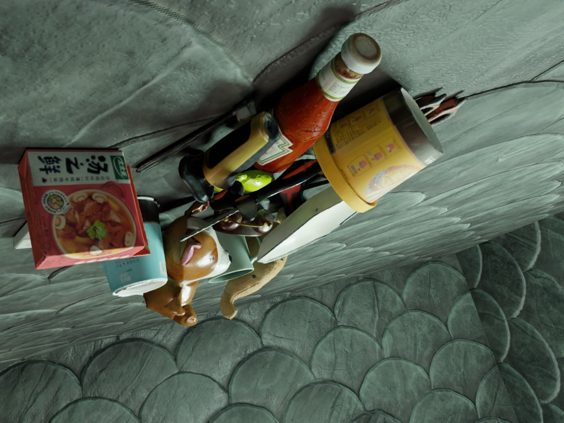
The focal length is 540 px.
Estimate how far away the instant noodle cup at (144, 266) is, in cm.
76.5
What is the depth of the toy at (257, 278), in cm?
103.5
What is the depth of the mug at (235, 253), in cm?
96.2
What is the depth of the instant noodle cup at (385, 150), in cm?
63.6
